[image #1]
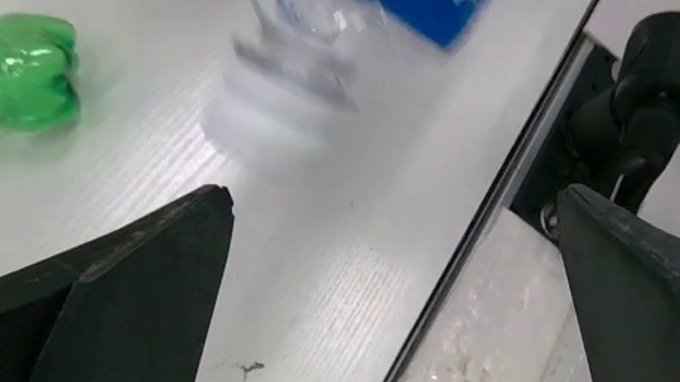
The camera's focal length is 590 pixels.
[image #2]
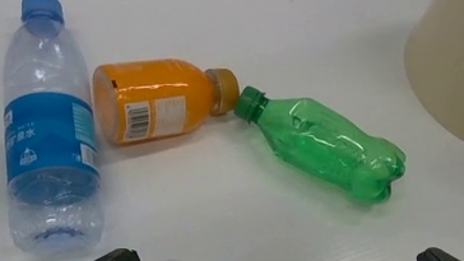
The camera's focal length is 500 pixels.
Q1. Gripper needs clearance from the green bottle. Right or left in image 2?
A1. left

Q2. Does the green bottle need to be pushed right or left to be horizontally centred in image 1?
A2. right

